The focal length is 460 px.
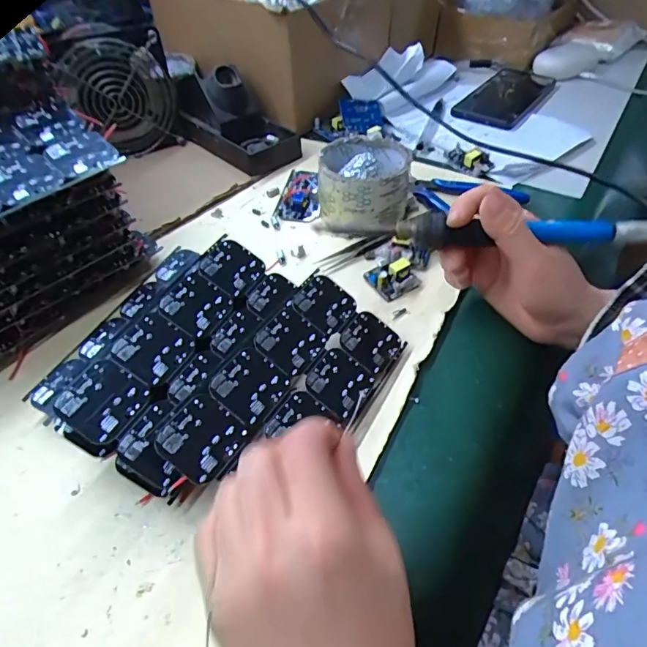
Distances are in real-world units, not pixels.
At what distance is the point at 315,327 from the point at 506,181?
0.943 feet

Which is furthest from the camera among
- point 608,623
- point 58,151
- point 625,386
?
point 58,151

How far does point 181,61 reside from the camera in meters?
0.592

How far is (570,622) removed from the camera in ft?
0.470

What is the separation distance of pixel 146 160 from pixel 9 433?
13.40 inches

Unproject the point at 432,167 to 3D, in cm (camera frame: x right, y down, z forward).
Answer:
(11.4, -16.3, 48.1)

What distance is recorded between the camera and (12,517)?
257 mm

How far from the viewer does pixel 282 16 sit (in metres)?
0.445

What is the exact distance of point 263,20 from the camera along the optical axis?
1.478 ft

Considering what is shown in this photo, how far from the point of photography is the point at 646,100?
0.587 meters

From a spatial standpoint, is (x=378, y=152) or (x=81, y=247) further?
(x=378, y=152)

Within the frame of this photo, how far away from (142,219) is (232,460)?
302mm

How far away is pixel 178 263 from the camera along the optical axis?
37.1cm

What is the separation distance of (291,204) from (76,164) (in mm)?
190

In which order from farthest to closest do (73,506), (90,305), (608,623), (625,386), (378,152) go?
(378,152), (90,305), (73,506), (625,386), (608,623)

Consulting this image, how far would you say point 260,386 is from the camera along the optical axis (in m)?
0.270

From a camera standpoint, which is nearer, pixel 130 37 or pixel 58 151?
pixel 58 151

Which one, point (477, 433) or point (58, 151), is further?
point (58, 151)

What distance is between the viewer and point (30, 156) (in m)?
0.309

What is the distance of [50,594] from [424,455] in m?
0.208

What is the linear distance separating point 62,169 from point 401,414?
27.8 centimetres

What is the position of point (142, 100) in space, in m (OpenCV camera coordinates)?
(-0.193, -0.237, 0.490)

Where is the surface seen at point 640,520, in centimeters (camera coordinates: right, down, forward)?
(12.3, 7.7, 17.9)
